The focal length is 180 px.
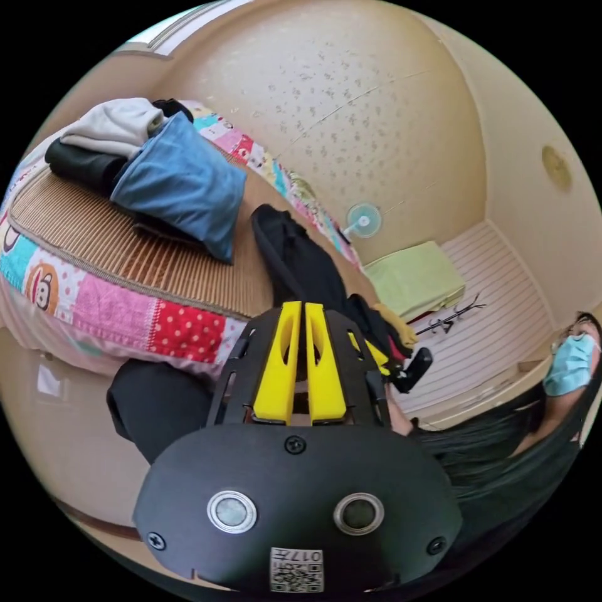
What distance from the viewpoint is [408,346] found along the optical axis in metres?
0.952

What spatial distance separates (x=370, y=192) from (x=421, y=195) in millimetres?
799

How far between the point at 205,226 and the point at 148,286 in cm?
13.9

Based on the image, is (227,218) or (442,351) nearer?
(227,218)

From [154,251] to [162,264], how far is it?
0.032 metres

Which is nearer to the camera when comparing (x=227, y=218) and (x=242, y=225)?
(x=227, y=218)

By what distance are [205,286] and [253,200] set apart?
1.680 ft

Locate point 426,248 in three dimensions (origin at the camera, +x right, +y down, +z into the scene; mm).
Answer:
(1940, -922, 2307)

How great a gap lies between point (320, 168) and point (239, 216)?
1.509 metres

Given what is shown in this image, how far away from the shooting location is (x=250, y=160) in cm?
90.5

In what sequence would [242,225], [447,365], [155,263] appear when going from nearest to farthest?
[155,263], [242,225], [447,365]

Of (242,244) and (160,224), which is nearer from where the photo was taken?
(160,224)

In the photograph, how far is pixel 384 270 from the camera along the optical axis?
2570 mm

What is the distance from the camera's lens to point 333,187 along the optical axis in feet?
5.338

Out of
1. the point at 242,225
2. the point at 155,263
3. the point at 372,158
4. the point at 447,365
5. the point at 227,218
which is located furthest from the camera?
the point at 447,365

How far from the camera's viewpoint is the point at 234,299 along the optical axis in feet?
1.049

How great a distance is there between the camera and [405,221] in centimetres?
210.3

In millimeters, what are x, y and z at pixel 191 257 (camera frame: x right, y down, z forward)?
(-214, -95, 293)

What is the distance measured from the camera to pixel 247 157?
89.2cm

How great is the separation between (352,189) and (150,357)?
2158 mm

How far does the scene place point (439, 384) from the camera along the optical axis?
209.4 cm

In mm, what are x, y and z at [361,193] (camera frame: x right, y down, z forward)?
(670, -1301, 1721)

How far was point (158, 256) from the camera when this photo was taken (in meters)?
0.238
